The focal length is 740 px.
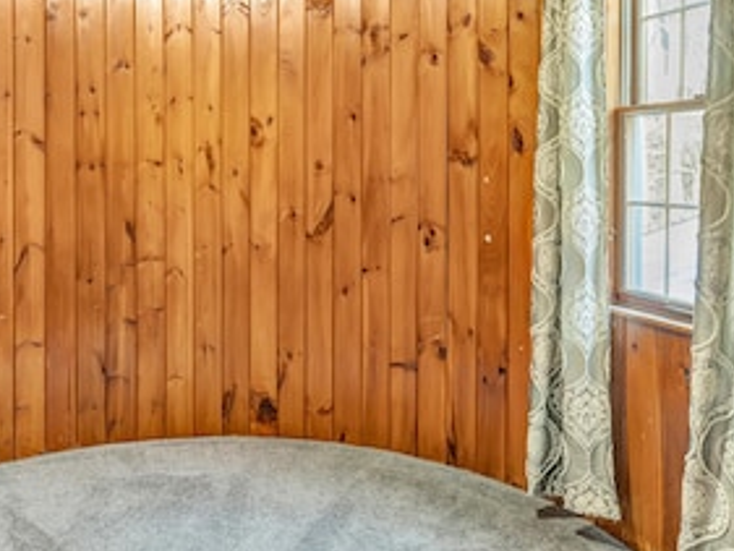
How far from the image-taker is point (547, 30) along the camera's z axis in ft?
8.65

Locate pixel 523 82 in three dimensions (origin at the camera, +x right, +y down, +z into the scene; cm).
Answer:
(57, -74, 288)

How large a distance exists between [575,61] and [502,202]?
63cm

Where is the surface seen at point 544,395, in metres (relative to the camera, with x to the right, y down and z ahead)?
(0.58, 0.40, 2.74)

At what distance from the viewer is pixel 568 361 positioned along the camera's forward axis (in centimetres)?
265

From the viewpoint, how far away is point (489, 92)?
2974 mm

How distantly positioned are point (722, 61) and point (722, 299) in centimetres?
61

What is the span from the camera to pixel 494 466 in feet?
10.2

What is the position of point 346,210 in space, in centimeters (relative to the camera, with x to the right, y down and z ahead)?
(-11, -30, 330)

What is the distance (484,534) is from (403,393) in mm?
780

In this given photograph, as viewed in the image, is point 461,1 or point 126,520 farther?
point 461,1

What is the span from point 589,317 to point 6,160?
2282 millimetres

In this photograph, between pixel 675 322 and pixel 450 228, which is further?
pixel 450 228

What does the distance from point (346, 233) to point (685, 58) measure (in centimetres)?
146

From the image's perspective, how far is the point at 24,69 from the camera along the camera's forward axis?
2.85m

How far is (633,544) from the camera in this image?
2.61 m

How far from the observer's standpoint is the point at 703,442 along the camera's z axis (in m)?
2.13

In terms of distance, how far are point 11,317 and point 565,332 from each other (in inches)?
84.3

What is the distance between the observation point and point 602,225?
2600 millimetres

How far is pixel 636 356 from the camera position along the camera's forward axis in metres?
2.58

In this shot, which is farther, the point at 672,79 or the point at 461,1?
the point at 461,1
